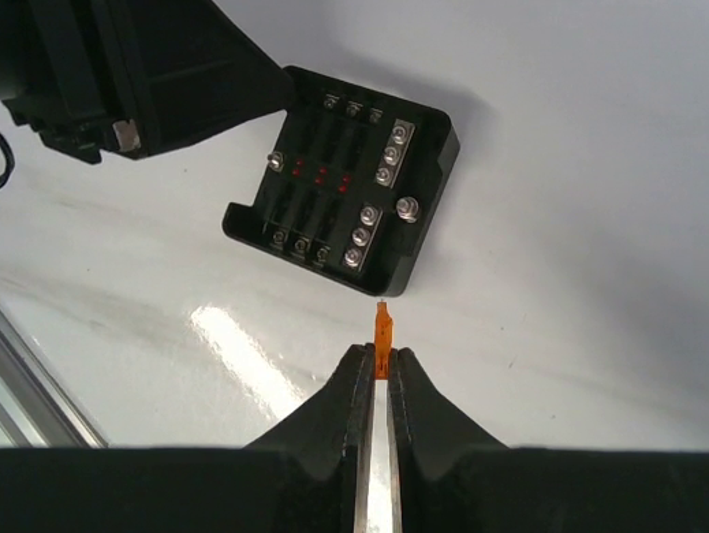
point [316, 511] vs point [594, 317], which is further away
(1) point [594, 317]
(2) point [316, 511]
(1) point [594, 317]
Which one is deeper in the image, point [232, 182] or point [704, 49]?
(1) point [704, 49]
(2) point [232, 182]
(2) point [232, 182]
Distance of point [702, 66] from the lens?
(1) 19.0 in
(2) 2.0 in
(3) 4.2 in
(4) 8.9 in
(4) 8.9 in
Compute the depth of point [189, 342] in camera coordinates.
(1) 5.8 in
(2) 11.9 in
(2) 11.9 in
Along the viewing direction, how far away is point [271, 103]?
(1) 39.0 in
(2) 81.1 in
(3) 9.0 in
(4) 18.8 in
(3) 9.0 in
